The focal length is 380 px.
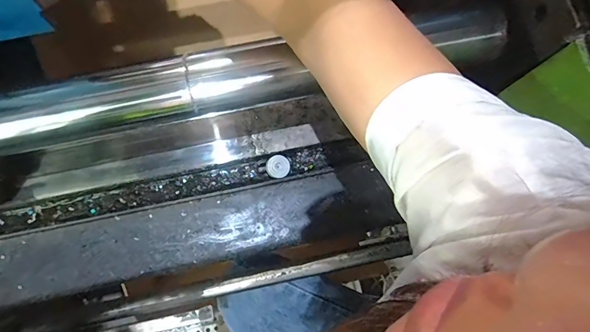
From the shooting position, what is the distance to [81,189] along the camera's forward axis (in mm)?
486

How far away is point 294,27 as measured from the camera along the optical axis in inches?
12.33

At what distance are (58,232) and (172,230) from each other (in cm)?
14.5

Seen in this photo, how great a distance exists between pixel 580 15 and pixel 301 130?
0.295 metres

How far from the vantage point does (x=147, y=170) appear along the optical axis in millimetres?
486

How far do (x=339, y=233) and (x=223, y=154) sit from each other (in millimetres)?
183

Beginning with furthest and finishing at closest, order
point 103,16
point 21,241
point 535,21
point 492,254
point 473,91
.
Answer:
point 103,16, point 21,241, point 535,21, point 473,91, point 492,254

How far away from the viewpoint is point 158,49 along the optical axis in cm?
80.0

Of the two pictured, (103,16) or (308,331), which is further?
(103,16)

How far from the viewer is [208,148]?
1.612 feet

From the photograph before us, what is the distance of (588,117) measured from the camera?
321 millimetres

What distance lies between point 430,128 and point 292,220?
298 millimetres

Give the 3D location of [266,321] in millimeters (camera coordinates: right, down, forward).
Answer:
(-36, 195, 473)

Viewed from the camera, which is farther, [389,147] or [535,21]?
[535,21]

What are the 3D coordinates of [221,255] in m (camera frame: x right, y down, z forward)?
(-0.095, 0.116, 0.484)

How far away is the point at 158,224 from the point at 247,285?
0.161 meters

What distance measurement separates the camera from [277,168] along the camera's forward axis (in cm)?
49.3

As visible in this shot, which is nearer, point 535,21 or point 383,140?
point 383,140

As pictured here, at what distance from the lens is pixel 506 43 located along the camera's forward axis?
39.8 cm

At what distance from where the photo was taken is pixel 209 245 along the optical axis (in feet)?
1.585

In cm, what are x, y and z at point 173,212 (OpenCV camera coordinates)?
(-15.8, 6.1, 48.7)

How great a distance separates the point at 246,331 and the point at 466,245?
37.0 centimetres

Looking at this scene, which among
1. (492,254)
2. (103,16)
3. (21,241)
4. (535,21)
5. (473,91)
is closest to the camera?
(492,254)
